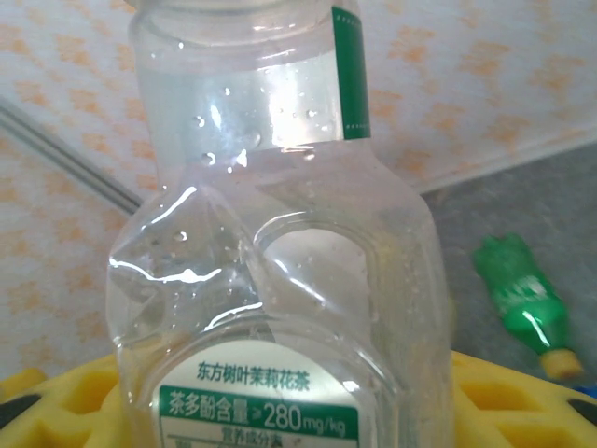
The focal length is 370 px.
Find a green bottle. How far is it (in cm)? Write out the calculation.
Location: (534, 313)
Edges: (486, 237), (572, 376)
Size in the image = sqrt((572 - 486)^2 + (376 - 237)^2) = 163 px
Real size ≈ 16.2 cm
Distance = focal length * real size / size in the image = 370 * 16.2 / 163 = 36.8 cm
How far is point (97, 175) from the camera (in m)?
0.74
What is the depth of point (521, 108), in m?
0.51
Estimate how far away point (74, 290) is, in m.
0.68
